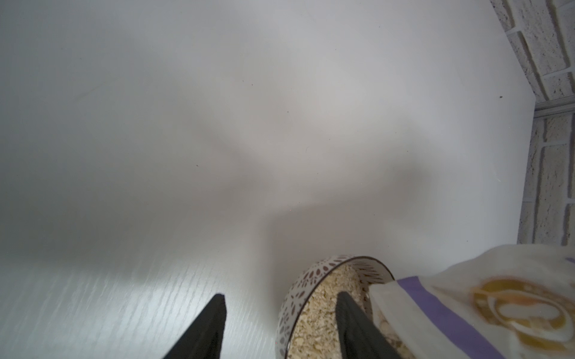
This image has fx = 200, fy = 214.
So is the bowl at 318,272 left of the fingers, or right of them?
Right

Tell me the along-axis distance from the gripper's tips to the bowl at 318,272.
35 millimeters

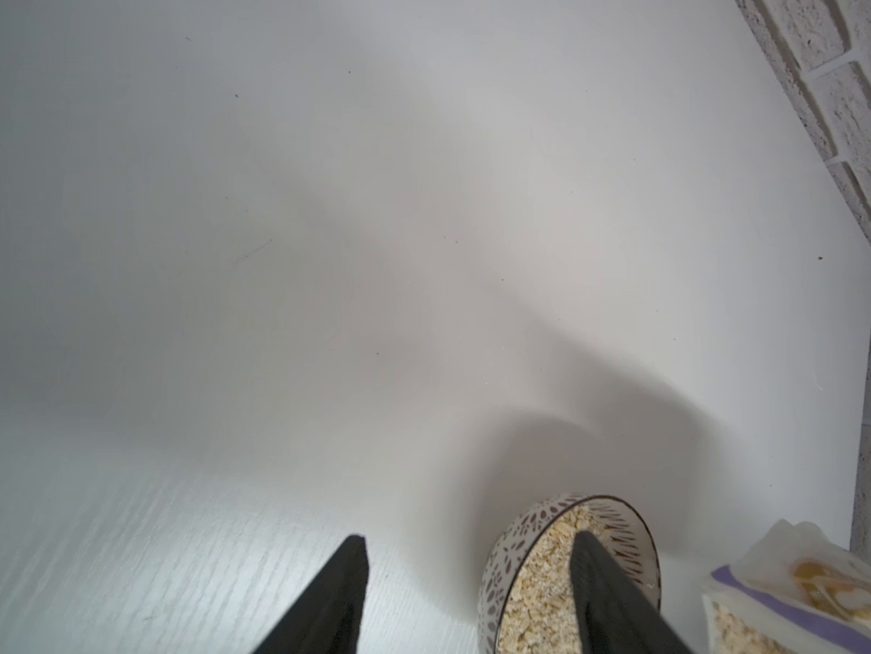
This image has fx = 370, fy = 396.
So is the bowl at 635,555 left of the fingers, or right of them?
Right

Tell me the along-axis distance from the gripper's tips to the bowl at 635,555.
68 millimeters

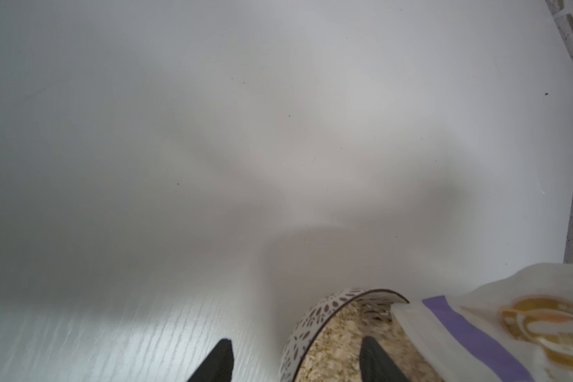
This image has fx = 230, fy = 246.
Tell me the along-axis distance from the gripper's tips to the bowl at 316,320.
29 millimeters

